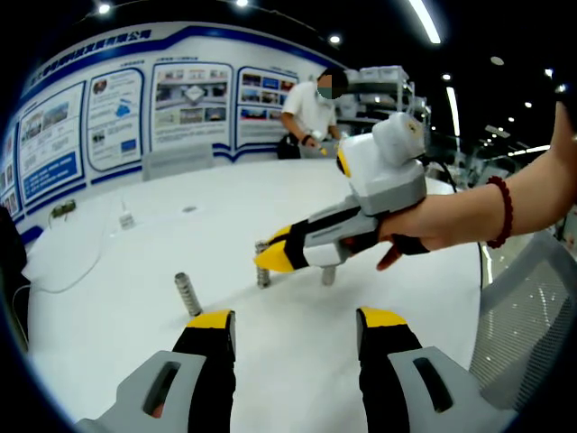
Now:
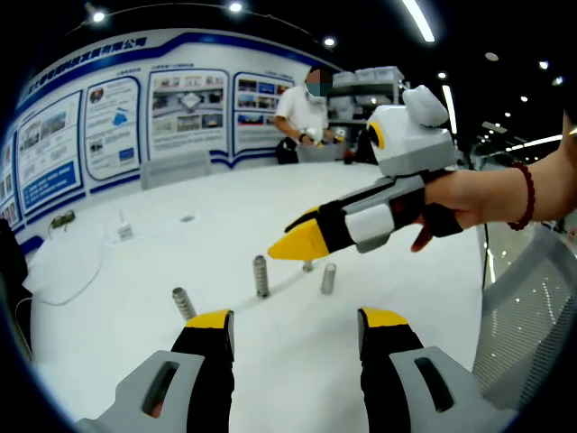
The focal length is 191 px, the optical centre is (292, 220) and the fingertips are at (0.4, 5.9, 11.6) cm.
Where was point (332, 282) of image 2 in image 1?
[333, 273]
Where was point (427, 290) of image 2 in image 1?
[425, 287]
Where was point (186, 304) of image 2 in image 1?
[188, 290]
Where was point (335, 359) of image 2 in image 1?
[334, 351]
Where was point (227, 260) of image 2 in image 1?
[228, 249]
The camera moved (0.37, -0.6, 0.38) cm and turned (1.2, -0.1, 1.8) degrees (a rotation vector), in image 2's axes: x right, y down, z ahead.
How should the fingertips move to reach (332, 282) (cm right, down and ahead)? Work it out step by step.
Match in image 1: (333, 273)
Lens distortion: small
Corrected for the turn = (333, 273) rotated by (-1.2, 0.1, -1.8) degrees = (335, 276)
Shift in y = 276 - 282 = -6 px, too small to triangulate
Depth by eye ≈ 23.3 cm
Right of the camera ≈ 5.1 cm
Down from the camera ≈ 7.9 cm
From the fingertips = (right, down, depth) - fingertips = (5.1, 7.9, 23.3) - (0.4, 5.9, 11.6) = (4.7, 2.0, 11.7) cm
Between the fingers? no
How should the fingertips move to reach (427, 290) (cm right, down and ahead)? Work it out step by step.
Match in image 1: (425, 287)
Lens distortion: too large to triangulate
Depth by eye ≈ 21.5 cm
Right of the camera ≈ 19.9 cm
Down from the camera ≈ 10.1 cm
From the fingertips = (right, down, depth) - fingertips = (19.9, 10.1, 21.5) - (0.4, 5.9, 11.6) = (19.5, 4.2, 9.9) cm
Between the fingers? no
